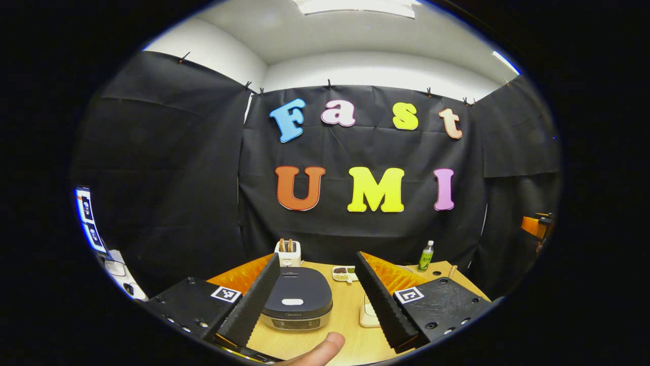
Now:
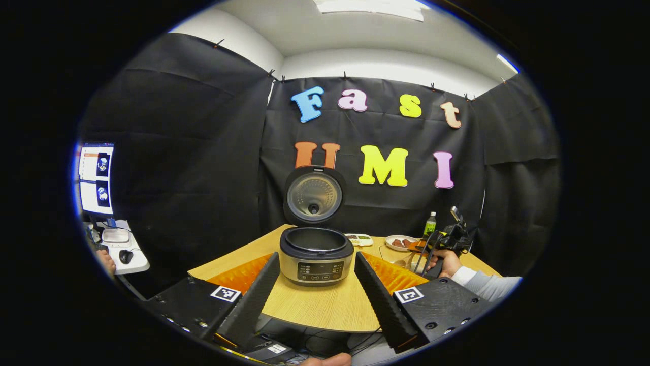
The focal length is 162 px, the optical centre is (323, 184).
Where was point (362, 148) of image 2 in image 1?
[351, 171]
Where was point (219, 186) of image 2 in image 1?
[197, 219]
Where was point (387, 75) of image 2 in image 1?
[377, 81]
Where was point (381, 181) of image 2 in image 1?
[373, 207]
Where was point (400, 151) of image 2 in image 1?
[395, 171]
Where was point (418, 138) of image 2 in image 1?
[415, 153]
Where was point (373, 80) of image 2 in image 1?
[362, 87]
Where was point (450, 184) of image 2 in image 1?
[450, 205]
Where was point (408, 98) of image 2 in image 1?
[402, 107]
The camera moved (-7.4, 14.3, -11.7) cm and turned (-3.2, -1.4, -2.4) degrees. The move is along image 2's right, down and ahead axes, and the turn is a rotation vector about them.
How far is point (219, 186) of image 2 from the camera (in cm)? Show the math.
Same point in image 1: (197, 219)
Lens distortion: too large to triangulate
Depth by eye: about 84.3 cm
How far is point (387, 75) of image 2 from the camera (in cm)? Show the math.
Same point in image 1: (377, 81)
Lens distortion: too large to triangulate
Depth by eye: about 107.2 cm
